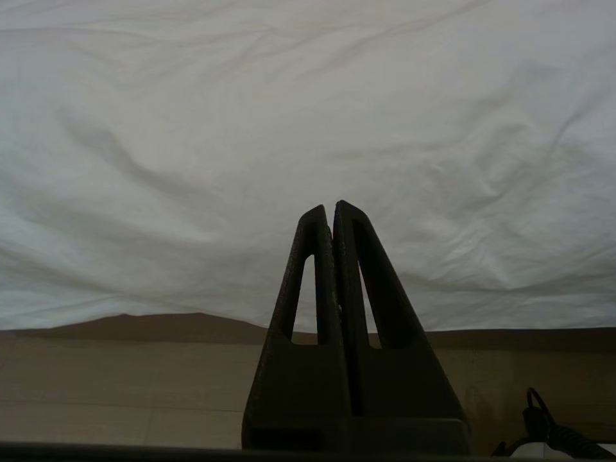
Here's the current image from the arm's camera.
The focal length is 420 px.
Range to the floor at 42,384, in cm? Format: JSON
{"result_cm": 76.7}

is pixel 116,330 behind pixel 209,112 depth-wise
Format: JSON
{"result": true}

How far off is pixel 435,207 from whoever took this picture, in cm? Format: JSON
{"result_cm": 33.5}

